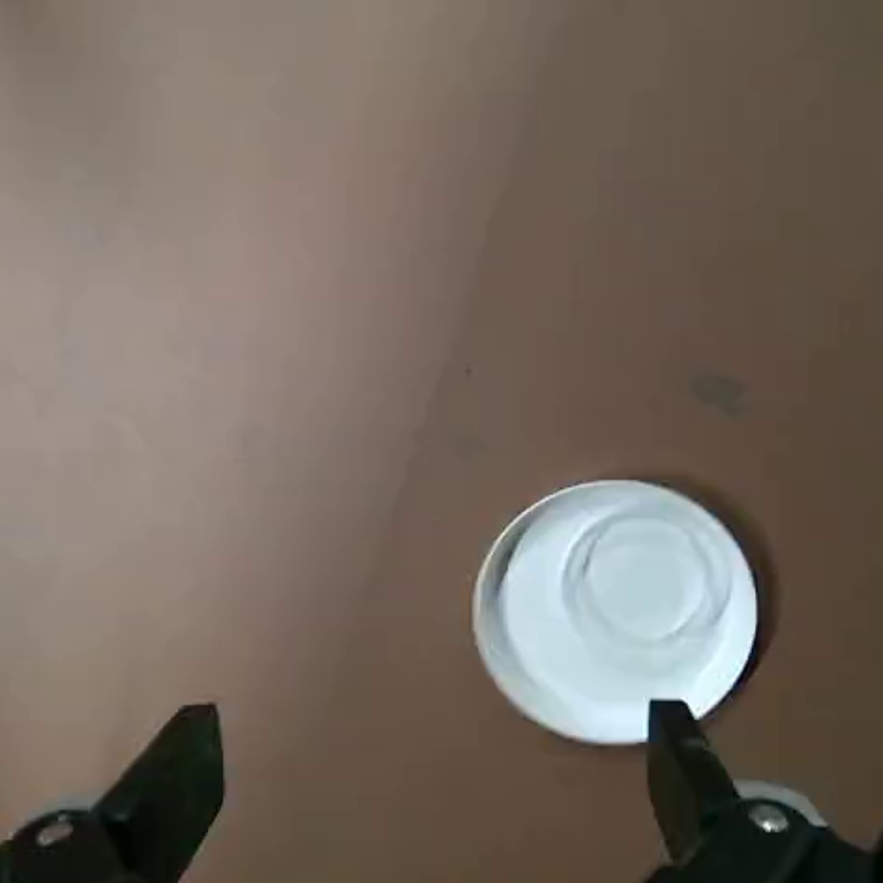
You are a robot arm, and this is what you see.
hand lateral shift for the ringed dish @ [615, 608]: right: 3.9 in
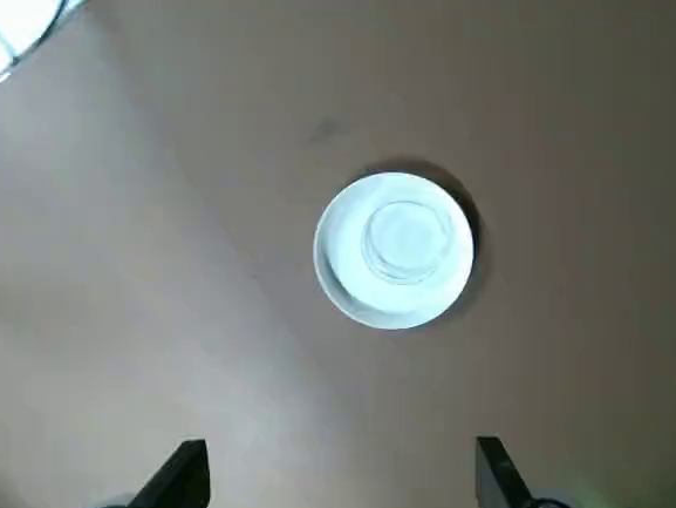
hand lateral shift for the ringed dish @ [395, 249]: right: 1.4 in
